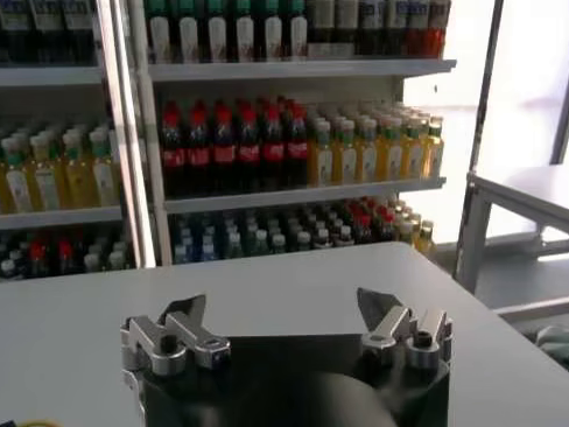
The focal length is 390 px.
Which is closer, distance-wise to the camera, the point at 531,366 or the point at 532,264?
the point at 531,366

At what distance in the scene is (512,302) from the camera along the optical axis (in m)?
1.87

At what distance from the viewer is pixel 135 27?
936mm

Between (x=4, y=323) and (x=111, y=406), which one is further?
(x=4, y=323)

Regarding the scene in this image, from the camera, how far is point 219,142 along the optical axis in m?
1.08

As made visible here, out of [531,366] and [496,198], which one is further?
[496,198]

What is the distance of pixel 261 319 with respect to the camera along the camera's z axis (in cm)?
46.2

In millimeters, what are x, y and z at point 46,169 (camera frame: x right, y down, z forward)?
(-627, -115, 995)

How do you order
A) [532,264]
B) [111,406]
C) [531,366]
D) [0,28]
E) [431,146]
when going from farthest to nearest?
[532,264]
[431,146]
[0,28]
[531,366]
[111,406]

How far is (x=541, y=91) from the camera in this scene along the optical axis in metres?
1.93

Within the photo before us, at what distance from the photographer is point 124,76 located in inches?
34.51

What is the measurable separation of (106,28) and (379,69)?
2.349 feet

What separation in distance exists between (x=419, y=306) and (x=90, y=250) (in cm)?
99.6

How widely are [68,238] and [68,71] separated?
47.8 cm

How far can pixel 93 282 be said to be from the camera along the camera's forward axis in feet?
1.76

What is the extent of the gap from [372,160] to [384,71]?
0.26 m

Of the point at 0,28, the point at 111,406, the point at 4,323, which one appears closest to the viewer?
the point at 111,406

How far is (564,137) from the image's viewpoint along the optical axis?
6.589ft

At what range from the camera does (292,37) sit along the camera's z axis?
3.482ft

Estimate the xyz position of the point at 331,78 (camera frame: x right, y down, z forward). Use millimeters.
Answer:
(174, -498, 1442)

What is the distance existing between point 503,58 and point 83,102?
1805mm

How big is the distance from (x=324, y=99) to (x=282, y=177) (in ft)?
1.52

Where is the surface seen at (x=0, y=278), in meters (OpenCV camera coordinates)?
(-0.781, 0.178, 1.030)
